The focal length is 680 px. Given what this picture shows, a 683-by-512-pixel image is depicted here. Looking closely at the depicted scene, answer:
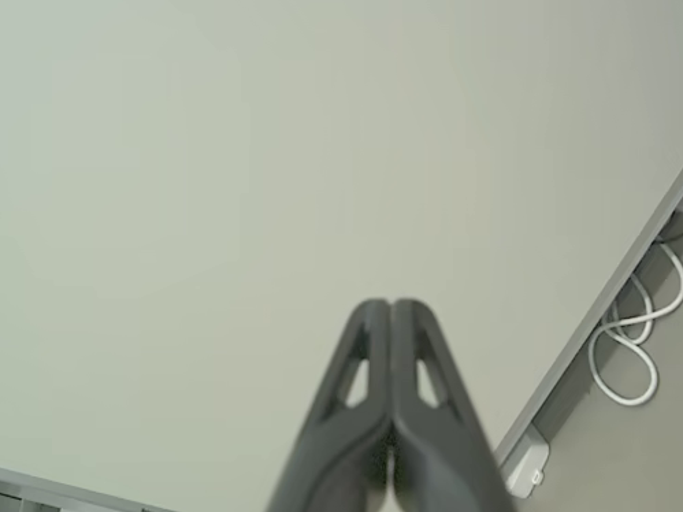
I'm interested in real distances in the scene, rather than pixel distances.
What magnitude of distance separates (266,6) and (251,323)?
0.362 m

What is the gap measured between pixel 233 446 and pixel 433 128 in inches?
19.91

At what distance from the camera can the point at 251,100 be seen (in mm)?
693

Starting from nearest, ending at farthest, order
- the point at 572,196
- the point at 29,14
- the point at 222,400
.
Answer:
1. the point at 29,14
2. the point at 572,196
3. the point at 222,400

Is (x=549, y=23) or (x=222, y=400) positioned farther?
(x=222, y=400)

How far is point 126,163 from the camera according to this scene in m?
0.723

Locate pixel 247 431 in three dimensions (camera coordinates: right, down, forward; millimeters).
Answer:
(-127, 236, 899)

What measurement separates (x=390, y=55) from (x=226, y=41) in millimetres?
159

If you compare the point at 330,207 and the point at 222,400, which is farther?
the point at 222,400

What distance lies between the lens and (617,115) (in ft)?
2.297

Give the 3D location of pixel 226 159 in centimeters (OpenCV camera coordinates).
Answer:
(-12.1, -10.0, 72.1)

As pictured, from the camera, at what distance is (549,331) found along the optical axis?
2.719 ft

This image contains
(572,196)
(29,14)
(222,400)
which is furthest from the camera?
(222,400)

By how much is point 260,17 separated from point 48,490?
27.63 inches

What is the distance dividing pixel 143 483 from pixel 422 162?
0.595 meters

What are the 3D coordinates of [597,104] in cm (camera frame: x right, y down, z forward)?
(26.8, -16.0, 69.4)

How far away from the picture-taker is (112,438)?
903 millimetres

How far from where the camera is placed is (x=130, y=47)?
0.668m

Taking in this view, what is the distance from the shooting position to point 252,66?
2.222 ft

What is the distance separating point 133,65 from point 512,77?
37.6 cm

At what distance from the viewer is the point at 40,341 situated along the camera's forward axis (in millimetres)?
826

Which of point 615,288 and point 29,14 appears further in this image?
point 615,288

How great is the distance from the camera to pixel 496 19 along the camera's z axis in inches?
25.80
